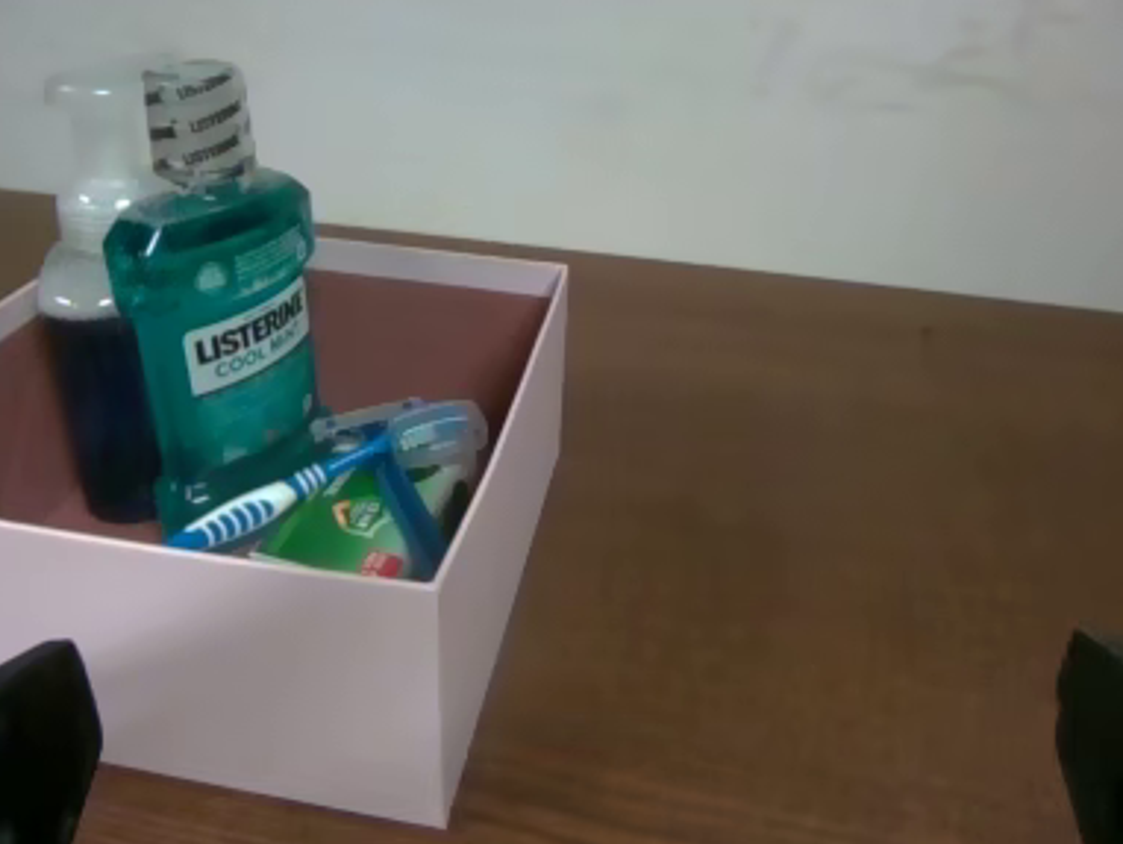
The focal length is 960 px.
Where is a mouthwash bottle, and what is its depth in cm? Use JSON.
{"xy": [204, 245], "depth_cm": 31.0}
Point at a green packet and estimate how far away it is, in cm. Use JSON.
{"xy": [336, 536], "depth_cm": 34.0}
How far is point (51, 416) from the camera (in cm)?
37.3
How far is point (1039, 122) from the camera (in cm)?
55.9
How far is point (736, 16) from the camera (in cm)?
56.2
